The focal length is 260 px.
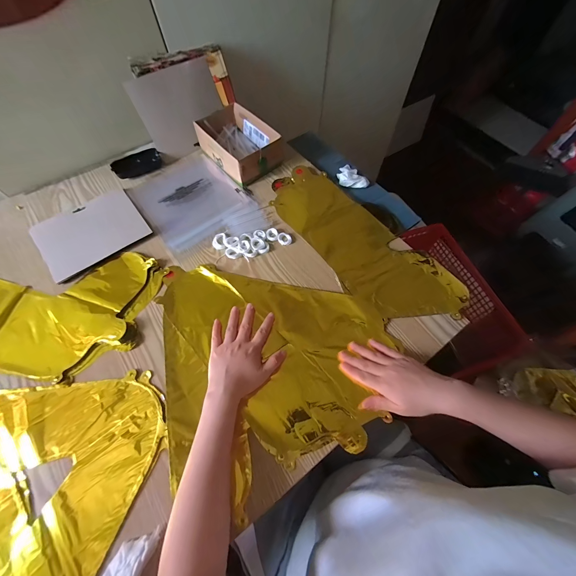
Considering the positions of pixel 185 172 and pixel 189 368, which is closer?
pixel 189 368

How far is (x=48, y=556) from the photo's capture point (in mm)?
324

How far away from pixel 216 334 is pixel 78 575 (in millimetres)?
323

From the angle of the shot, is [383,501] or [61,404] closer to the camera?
[383,501]

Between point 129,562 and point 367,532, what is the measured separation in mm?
286

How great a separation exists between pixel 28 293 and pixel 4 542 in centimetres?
36.7

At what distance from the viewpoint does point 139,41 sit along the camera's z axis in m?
0.553

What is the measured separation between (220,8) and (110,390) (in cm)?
90.8

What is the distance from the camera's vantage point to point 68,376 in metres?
0.423

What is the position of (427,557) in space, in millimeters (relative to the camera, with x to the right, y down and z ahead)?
(108, 209, 203)

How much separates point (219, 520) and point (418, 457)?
355mm

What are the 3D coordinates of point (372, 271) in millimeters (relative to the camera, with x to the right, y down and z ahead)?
(163, -31, 505)

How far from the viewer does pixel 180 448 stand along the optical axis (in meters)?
0.376

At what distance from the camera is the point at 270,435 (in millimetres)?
381

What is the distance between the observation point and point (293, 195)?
595mm

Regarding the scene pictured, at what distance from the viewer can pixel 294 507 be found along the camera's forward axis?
43.8cm

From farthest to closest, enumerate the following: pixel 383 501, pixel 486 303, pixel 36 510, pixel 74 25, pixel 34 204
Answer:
pixel 486 303 > pixel 34 204 > pixel 74 25 > pixel 36 510 > pixel 383 501

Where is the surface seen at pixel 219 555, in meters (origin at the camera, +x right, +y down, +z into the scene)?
(-0.074, 0.291, 0.285)

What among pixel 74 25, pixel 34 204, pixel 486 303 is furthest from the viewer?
pixel 486 303

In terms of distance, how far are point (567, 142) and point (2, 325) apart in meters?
2.348

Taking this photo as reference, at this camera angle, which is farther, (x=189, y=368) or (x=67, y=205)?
(x=67, y=205)

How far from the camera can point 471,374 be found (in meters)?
0.682

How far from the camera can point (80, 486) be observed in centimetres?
35.3
